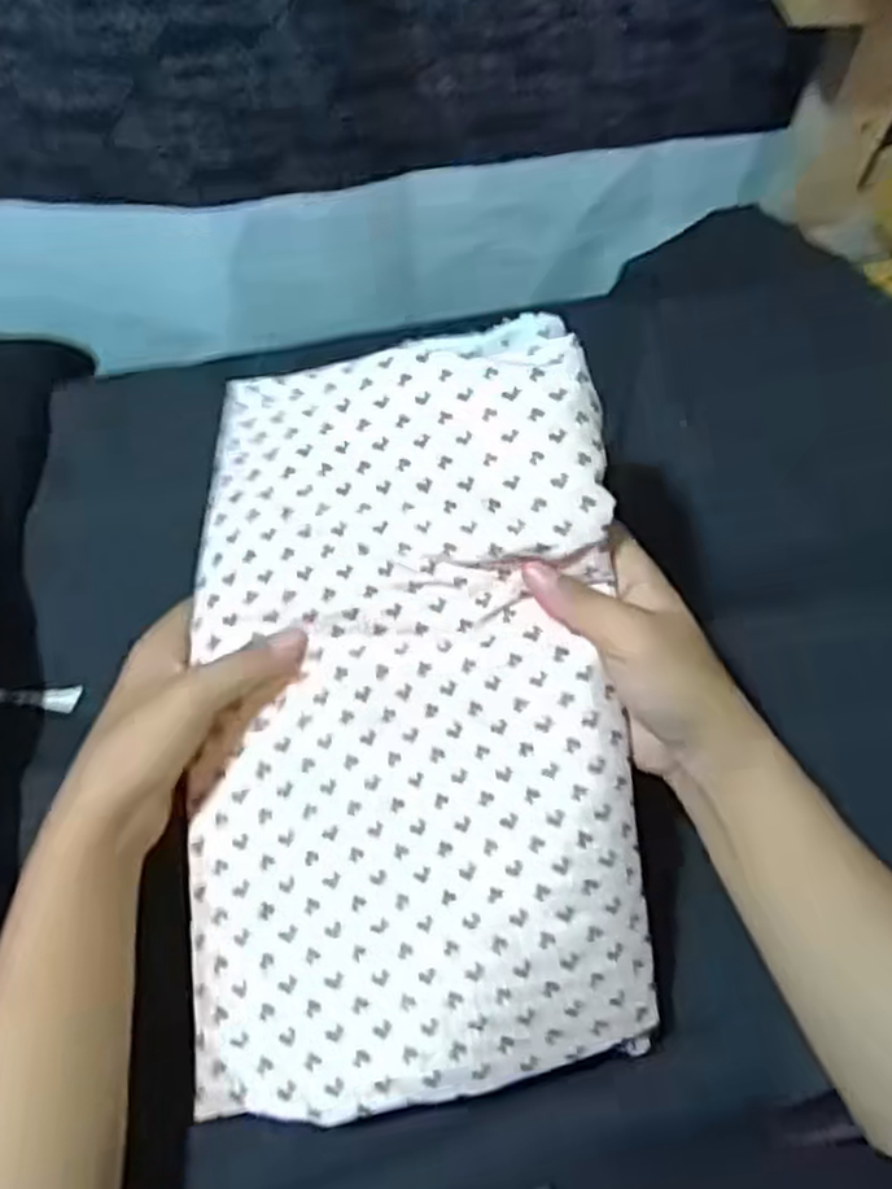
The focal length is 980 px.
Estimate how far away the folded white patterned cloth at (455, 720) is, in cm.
42.0
